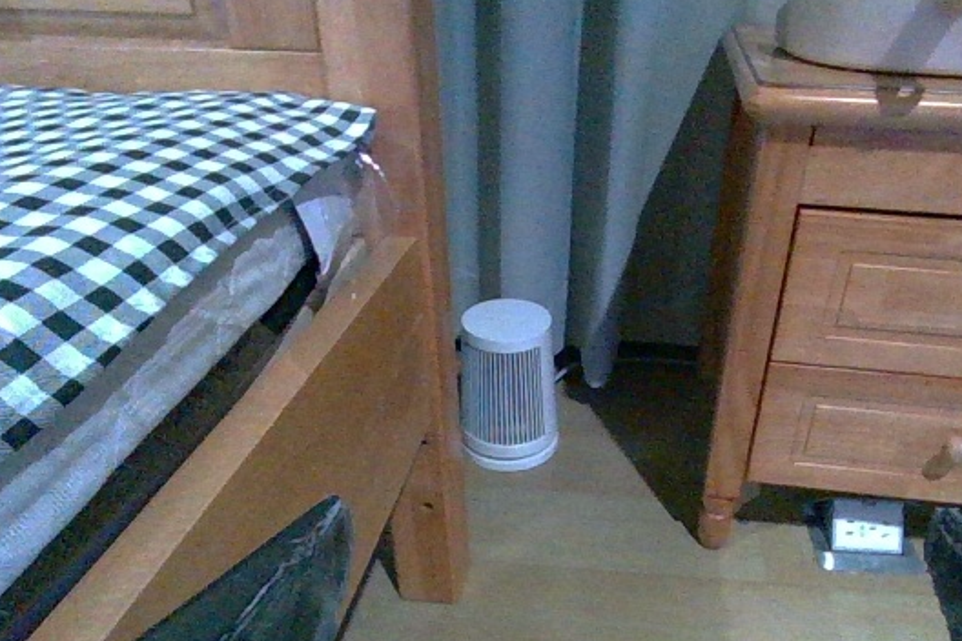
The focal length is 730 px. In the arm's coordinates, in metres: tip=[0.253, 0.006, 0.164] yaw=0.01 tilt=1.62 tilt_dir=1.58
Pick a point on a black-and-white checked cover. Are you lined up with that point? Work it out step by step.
Black-and-white checked cover: at (119, 204)
Where the gripper would land, going straight down: below the image
Offset right in the image ~ -0.193 m
Offset up in the image ~ 0.214 m
Image right, in the arm's axes = (cos(yaw), sin(yaw)) = (cos(0.01), sin(0.01)) = (1.000, 0.010)
Image up, in the arm's axes = (-sin(yaw), cos(yaw)) = (-0.010, 1.000)
Move = offset right * image right + offset up * image up = -0.193 * (1.000, 0.010) + 0.214 * (-0.010, 1.000) = (-0.195, 0.212) m
New position = tip + move = (0.253, 0.006) + (-0.195, 0.212) = (0.058, 0.218) m
Distance to move = sqrt((-0.195)**2 + 0.212**2) = 0.288 m
Lined up (within 0.02 m)? 0.288 >= 0.02, so no
